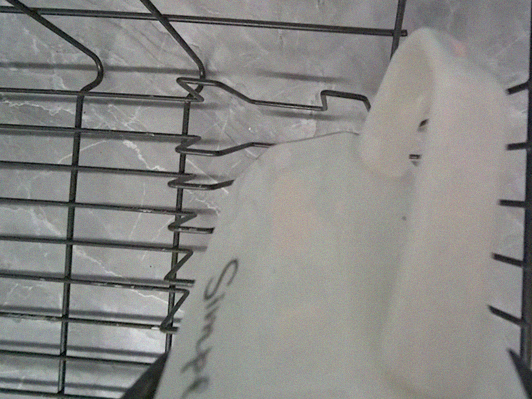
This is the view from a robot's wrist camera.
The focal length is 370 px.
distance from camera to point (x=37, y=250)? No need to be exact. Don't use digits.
thirty-two centimetres
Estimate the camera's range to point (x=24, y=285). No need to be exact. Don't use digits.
thirty-three centimetres
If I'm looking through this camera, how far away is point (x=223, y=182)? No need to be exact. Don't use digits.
twenty-nine centimetres
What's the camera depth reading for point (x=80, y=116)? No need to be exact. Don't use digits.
thirty-one centimetres
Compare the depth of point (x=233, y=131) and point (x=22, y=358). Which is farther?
point (x=22, y=358)
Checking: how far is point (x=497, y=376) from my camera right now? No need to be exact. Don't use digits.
six centimetres
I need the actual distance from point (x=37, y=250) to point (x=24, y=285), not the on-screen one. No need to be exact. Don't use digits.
three centimetres
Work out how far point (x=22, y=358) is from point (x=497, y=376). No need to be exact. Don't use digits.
thirty-six centimetres
